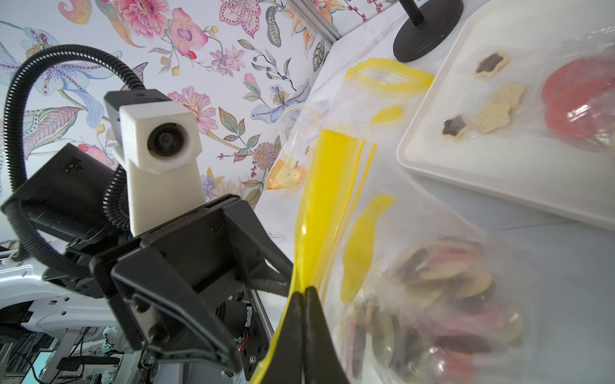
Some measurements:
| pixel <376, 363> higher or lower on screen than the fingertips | lower |
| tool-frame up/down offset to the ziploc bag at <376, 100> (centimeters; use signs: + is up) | 4 |
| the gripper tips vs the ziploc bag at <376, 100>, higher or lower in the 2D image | lower |
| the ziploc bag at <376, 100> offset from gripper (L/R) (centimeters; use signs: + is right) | 14 |
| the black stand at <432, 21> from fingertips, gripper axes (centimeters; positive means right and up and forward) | (21, 15, 36) |
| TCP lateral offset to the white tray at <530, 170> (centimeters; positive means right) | 20 |
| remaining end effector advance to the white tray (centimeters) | 11 |
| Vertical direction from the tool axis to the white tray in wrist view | up |
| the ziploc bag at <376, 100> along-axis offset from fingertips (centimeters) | 37 |
